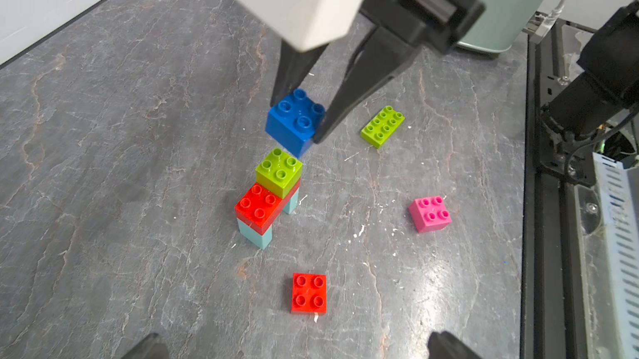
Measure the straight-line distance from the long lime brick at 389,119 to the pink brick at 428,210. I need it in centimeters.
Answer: 13.5 centimeters.
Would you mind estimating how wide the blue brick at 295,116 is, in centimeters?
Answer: 3.0 centimeters.
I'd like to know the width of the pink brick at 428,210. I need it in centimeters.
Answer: 3.8 centimeters.
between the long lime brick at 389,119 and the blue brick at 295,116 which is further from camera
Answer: The long lime brick.
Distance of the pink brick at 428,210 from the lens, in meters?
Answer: 0.310 meters.
